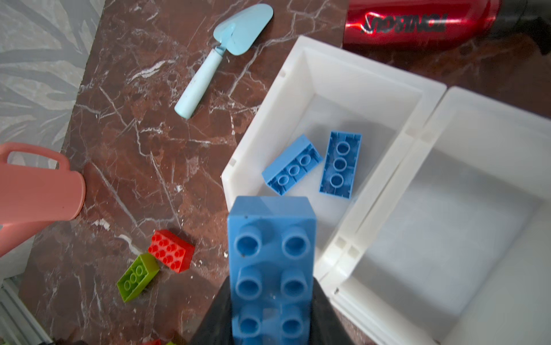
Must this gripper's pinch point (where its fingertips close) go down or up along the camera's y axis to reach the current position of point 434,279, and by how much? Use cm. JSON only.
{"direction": "down", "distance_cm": 4.0}

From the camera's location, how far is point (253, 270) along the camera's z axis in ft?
0.23

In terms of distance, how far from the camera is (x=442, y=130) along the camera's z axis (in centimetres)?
12.8

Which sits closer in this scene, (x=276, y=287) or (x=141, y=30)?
(x=276, y=287)

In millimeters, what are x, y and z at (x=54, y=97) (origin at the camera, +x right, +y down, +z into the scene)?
(-517, -173, 469)

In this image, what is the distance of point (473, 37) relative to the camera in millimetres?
173

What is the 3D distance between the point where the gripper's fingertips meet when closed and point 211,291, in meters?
0.21

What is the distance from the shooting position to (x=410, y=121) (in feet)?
0.44

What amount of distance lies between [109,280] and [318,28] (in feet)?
1.63

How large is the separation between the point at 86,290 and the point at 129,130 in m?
0.29

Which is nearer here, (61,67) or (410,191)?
(410,191)

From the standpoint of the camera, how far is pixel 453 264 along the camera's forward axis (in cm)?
17.4

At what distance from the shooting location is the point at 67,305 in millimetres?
371

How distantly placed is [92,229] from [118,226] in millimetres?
75

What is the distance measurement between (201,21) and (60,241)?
49.8 centimetres

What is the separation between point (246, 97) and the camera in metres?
0.28

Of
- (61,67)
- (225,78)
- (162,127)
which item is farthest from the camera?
(61,67)

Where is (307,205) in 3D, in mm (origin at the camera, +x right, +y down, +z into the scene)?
(16, 12, 79)

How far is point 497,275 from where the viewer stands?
16.1 cm

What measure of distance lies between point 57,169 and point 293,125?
464 millimetres

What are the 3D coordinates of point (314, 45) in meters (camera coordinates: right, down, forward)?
(0.040, -0.104, 0.168)

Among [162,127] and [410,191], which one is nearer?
[410,191]

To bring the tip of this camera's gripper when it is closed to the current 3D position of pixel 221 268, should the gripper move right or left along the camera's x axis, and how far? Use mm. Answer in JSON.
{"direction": "left", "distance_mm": 61}

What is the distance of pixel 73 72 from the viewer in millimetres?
487

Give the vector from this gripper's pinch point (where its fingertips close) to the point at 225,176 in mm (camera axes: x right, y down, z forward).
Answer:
(-39, -48, 91)

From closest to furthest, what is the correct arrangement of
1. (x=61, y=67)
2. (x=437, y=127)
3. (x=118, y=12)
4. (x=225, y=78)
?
(x=437, y=127) < (x=225, y=78) < (x=118, y=12) < (x=61, y=67)

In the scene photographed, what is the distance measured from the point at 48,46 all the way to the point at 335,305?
733 millimetres
